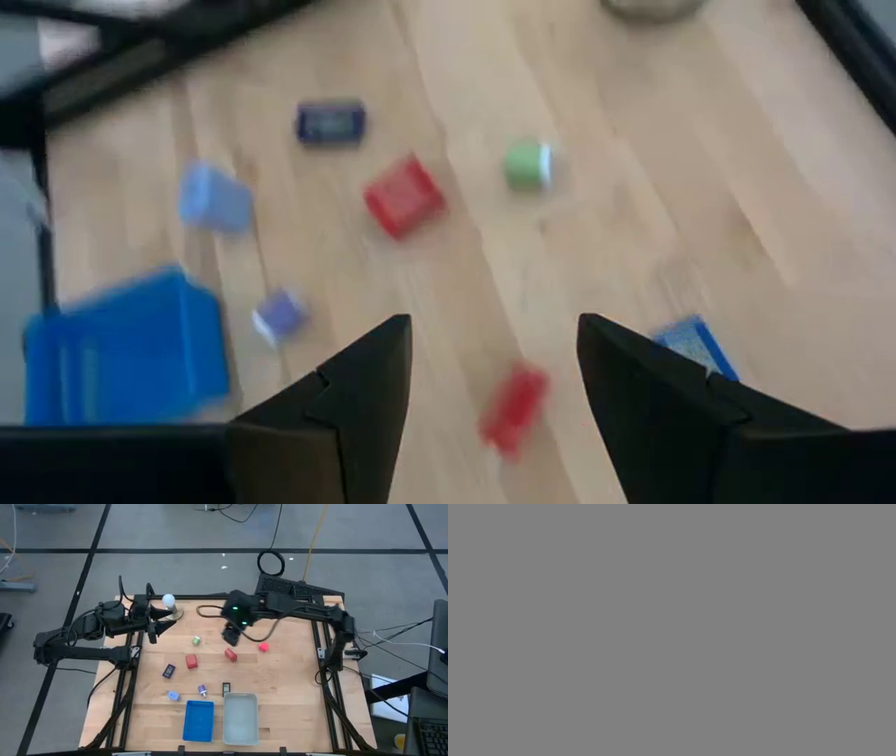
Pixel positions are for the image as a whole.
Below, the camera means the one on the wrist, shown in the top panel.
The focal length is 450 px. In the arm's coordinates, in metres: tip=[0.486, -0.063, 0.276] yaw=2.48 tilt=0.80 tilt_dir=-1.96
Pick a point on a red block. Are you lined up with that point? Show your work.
Red block: at (513, 407)
Spot straight below the gripper: (557, 406)
Error right in the image: about -0.025 m
Error up in the image: about -0.003 m
Image right, in the arm's axes = (cos(yaw), sin(yaw)) = (cos(2.48), sin(2.48)) = (-0.789, 0.614)
Image up, in the arm's axes = (-sin(yaw), cos(yaw)) = (-0.614, -0.789)
Move = error right * image right + error up * image up = -0.025 * (-0.789, 0.614) + (-0.003) * (-0.614, -0.789) = (0.022, -0.013) m
Goal = tip + move = (0.486, -0.063) + (0.022, -0.013) = (0.508, -0.076) m
Length of the move = sqrt(0.022^2 + (-0.013)^2) = 0.026 m
Lined up (within 0.02 m)? 0.026 >= 0.02, so no
